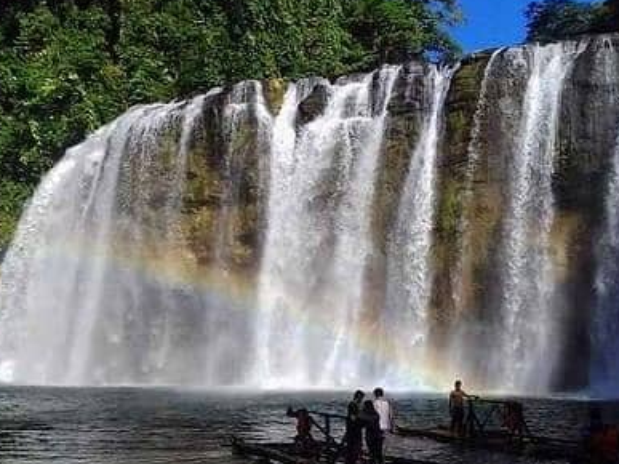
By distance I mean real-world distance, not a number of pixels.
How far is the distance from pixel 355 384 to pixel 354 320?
7.89 feet

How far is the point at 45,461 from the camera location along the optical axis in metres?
17.4

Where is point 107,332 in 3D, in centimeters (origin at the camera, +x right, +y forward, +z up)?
(-814, 3997, -404)

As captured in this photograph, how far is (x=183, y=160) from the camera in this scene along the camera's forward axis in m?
38.8

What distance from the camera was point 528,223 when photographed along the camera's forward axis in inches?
1245

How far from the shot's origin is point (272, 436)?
20234 mm

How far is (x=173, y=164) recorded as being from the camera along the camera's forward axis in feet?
128

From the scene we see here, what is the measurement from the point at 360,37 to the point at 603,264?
116 ft

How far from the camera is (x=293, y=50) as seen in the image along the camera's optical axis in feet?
174

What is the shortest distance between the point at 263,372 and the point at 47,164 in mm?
16457

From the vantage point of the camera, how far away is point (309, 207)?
36.4m

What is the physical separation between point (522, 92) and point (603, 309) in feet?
24.2

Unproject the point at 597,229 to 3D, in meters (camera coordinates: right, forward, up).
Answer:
(8.64, 30.52, 0.07)

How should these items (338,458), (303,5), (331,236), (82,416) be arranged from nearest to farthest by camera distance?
(338,458) → (82,416) → (331,236) → (303,5)

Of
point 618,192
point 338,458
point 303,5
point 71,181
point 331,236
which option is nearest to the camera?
point 338,458

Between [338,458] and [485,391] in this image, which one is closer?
[338,458]

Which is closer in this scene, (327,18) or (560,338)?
(560,338)

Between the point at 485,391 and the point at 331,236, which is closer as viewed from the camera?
the point at 485,391

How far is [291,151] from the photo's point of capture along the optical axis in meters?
37.0

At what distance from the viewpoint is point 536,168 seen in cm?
3170

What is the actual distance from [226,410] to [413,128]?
12843 millimetres

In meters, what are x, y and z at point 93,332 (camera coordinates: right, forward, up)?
(-8.76, 40.12, -4.06)

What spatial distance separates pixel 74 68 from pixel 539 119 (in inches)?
990
